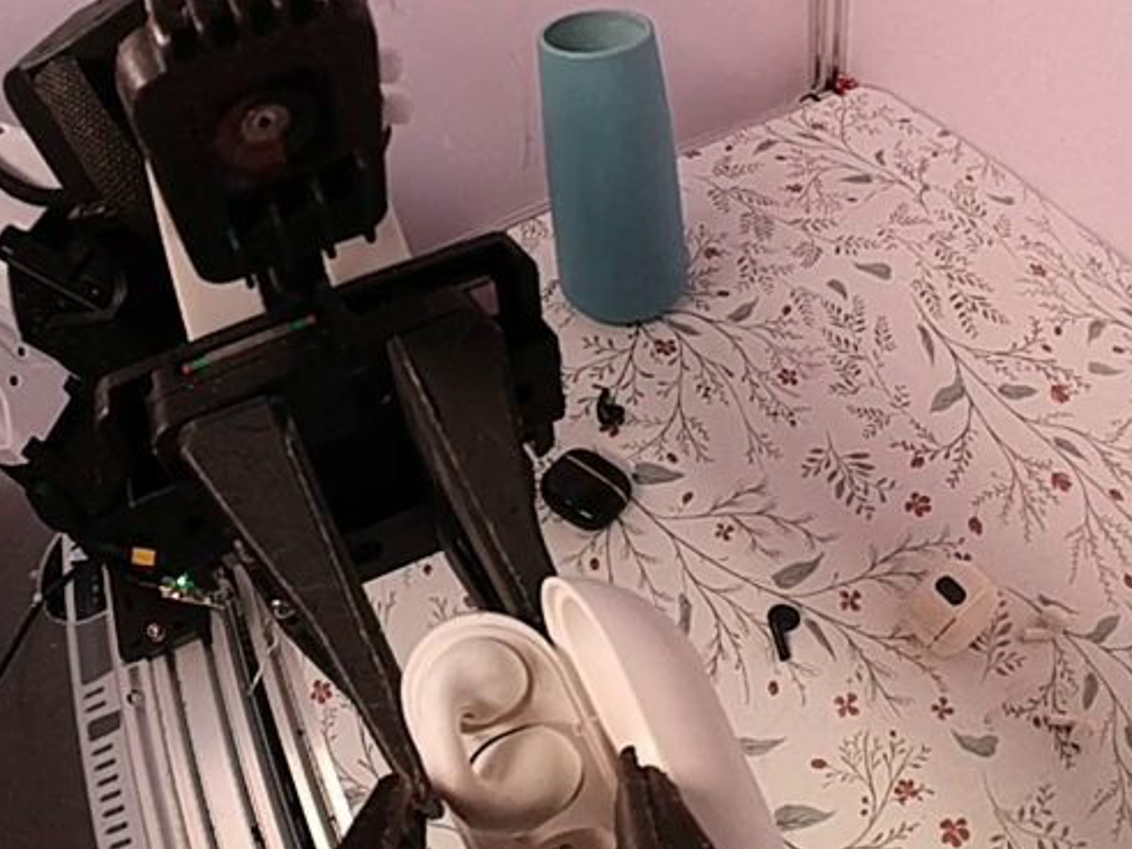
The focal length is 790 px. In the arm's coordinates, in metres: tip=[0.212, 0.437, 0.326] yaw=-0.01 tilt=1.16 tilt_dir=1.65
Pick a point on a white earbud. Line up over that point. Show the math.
White earbud: pixel (510, 778)
Going straight down, the gripper lands at: (524, 805)
Offset right in the image ≈ -0.002 m
Offset up in the image ≈ 0.003 m
Image right, in the arm's axes = (cos(yaw), sin(yaw)) = (cos(-0.01), sin(-0.01)) = (1.000, -0.010)
Image up, in the arm's axes = (-sin(yaw), cos(yaw)) = (0.010, 1.000)
Move = offset right × image right + offset up × image up = -0.002 × (1.000, -0.010) + 0.003 × (0.010, 1.000) = (-0.002, 0.003) m
Target = tip + move = (0.212, 0.437) + (-0.002, 0.003) = (0.210, 0.440) m
Length of the move = √((-0.002)² + 0.003²) = 0.004 m
Lined up before the move (within 0.02 m)? 0.004 < 0.02, so yes
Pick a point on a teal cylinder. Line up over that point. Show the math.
Teal cylinder: pixel (607, 109)
Going straight down, the gripper lands at: (524, 805)
Offset right in the image ≈ 0.035 m
Offset up in the image ≈ 0.396 m
Image right, in the arm's axes = (cos(yaw), sin(yaw)) = (cos(-0.01), sin(-0.01)) = (1.000, -0.010)
Image up, in the arm's axes = (-sin(yaw), cos(yaw)) = (0.010, 1.000)
Move = offset right × image right + offset up × image up = 0.035 × (1.000, -0.010) + 0.396 × (0.010, 1.000) = (0.039, 0.396) m
Target = tip + move = (0.212, 0.437) + (0.039, 0.396) = (0.251, 0.833) m
Length of the move = √(0.039² + 0.396²) = 0.398 m
Lined up before the move (within 0.02 m)? 0.398 ≥ 0.02, so no
